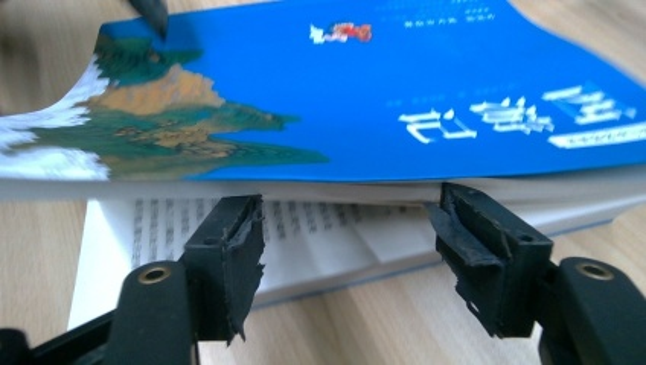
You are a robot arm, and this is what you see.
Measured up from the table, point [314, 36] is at 3.2 centimeters.
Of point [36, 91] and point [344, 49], point [344, 49] is higher.
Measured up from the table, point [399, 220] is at 0.0 centimeters.
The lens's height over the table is 15.1 centimeters.
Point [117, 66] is 3.4 centimeters above the table.
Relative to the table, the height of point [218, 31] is 2.9 centimeters.
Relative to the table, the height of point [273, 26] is 3.0 centimeters.
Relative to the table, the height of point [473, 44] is 3.4 centimeters.
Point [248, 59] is 3.2 centimeters above the table.
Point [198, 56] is 3.2 centimeters above the table.
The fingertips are 4.9 centimeters off the table.
